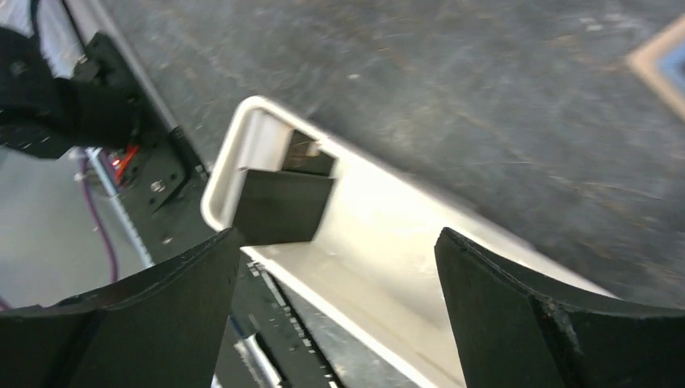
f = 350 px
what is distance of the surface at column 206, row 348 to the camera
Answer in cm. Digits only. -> 11
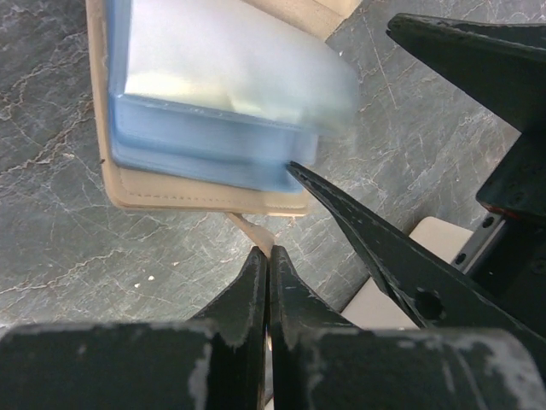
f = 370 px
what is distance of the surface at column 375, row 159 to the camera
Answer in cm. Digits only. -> 24
